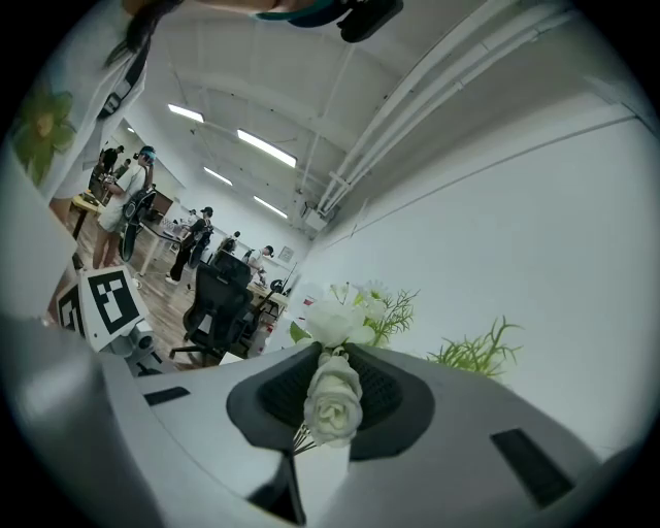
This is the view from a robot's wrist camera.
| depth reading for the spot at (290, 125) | 8.3ft |
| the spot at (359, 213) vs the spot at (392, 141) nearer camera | the spot at (392, 141) |
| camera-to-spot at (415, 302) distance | 2.3ft |
